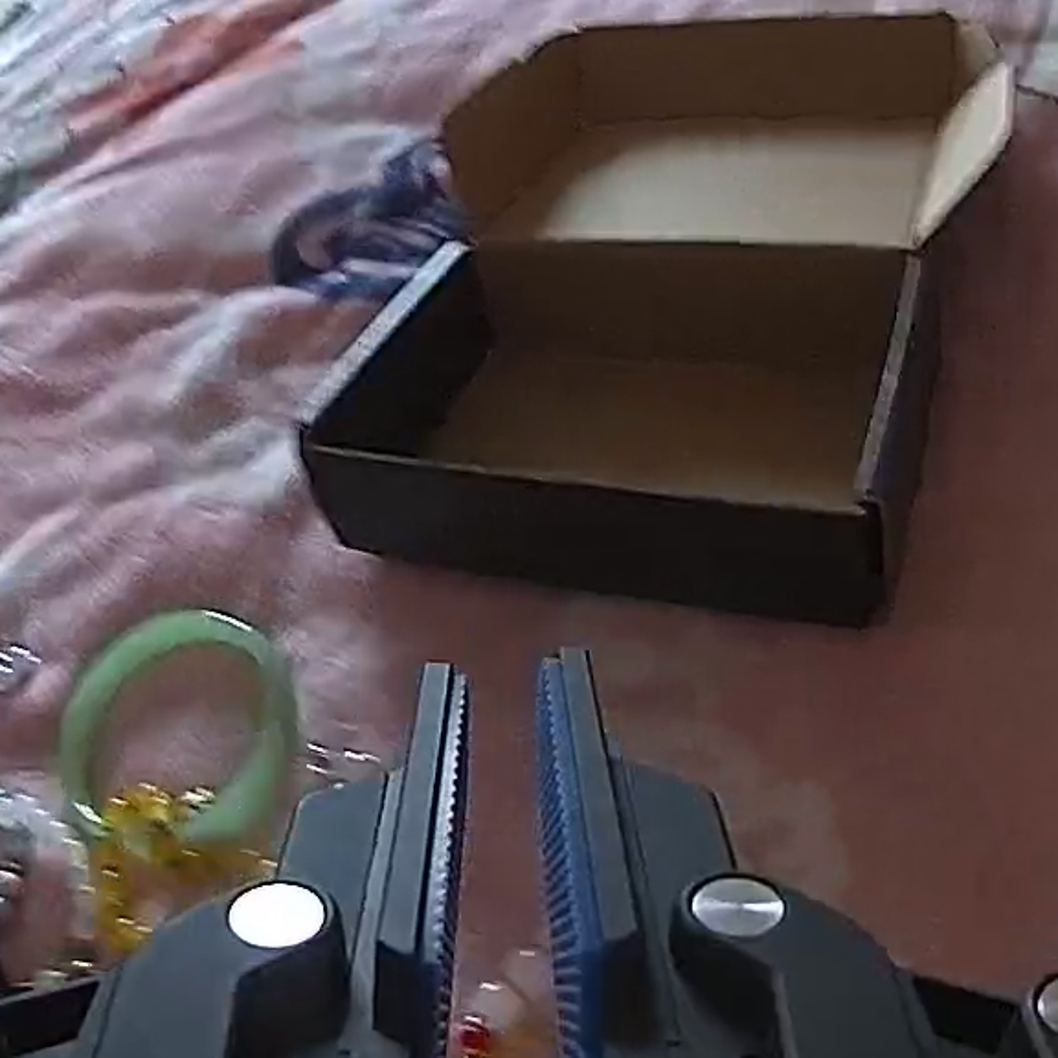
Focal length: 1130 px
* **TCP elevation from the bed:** 4.6 in
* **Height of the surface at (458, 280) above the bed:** 0.8 in
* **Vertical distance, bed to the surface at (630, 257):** 0.9 in
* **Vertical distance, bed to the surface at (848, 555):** 1.2 in
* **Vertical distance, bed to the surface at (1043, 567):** 0.0 in
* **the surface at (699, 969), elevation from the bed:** 5.7 in
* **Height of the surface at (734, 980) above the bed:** 5.7 in
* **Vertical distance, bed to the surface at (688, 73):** 0.7 in
